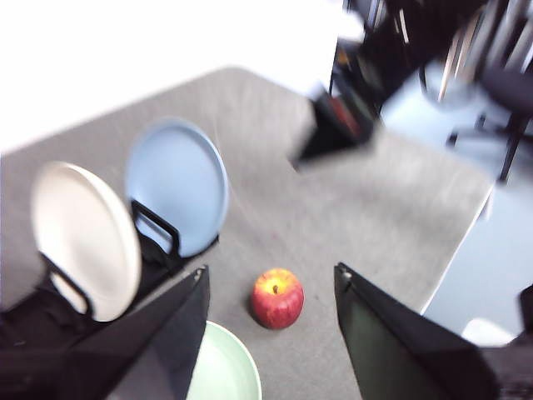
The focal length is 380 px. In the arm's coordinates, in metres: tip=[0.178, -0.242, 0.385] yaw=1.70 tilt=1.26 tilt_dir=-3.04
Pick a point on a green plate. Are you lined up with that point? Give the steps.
Green plate: pixel (225, 374)
Spot straight below the gripper: below the image
Gap right in the image: about -0.029 m
Gap up in the image: about 0.149 m
Image right, in the arm's axes = (cos(yaw), sin(yaw)) = (cos(1.70), sin(1.70)) = (-0.129, 0.992)
Image up, in the arm's axes = (-sin(yaw), cos(yaw)) = (-0.992, -0.129)
Move = gap right * image right + gap up * image up = -0.029 * (-0.129, 0.992) + 0.149 * (-0.992, -0.129) = (-0.144, -0.048) m
New position = tip + move = (0.178, -0.242) + (-0.144, -0.048) = (0.034, -0.290) m
Distance to move = sqrt((-0.144)^2 + (-0.048)^2) = 0.152 m
Lined up (within 0.02 m)? 0.152 >= 0.02, so no
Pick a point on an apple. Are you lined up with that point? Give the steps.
Apple: pixel (278, 292)
Spot straight below the gripper: below the image
Gap right in the image: about 0.034 m
Gap up in the image: about 0.240 m
Image right, in the arm's axes = (cos(yaw), sin(yaw)) = (cos(1.70), sin(1.70)) = (-0.129, 0.992)
Image up, in the arm's axes = (-sin(yaw), cos(yaw)) = (-0.992, -0.129)
Move = gap right * image right + gap up * image up = 0.034 * (-0.129, 0.992) + 0.240 * (-0.992, -0.129) = (-0.242, 0.003) m
New position = tip + move = (0.178, -0.242) + (-0.242, 0.003) = (-0.064, -0.239) m
Distance to move = sqrt((-0.242)^2 + 0.003^2) = 0.242 m
Lined up (within 0.02 m)? 0.242 >= 0.02, so no
